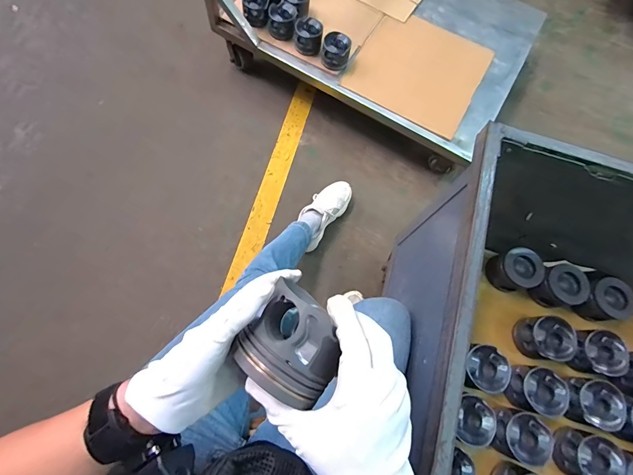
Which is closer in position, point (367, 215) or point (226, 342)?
point (226, 342)

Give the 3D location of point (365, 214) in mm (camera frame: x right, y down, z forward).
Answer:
(166, -83, 1175)

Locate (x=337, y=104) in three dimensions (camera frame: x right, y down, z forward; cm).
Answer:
(7.5, -48.5, 122.3)

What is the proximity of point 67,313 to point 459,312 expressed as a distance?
3.829ft

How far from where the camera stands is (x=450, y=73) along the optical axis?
1.146 m

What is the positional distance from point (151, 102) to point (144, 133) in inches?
4.30

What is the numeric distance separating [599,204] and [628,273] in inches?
7.46

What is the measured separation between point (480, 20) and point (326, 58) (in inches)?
24.41

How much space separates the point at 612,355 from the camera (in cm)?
74.0

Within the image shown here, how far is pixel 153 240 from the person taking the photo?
121.0 centimetres

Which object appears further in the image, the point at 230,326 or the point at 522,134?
the point at 522,134

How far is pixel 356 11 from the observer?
3.846ft

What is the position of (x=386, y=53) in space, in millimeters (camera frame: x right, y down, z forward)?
(236, -629, 1149)

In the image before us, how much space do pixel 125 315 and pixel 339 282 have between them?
0.727 metres

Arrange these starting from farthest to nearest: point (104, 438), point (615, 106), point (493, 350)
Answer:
point (615, 106), point (493, 350), point (104, 438)

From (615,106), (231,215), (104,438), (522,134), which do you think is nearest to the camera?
(104,438)

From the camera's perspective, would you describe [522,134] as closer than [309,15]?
Yes

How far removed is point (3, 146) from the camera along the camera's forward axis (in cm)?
110.2

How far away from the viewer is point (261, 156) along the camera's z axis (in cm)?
120.3

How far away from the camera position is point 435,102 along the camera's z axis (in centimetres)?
110.5

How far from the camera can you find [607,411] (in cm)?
71.4

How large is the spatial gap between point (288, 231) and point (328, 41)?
63.0cm

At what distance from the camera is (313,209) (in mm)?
1034
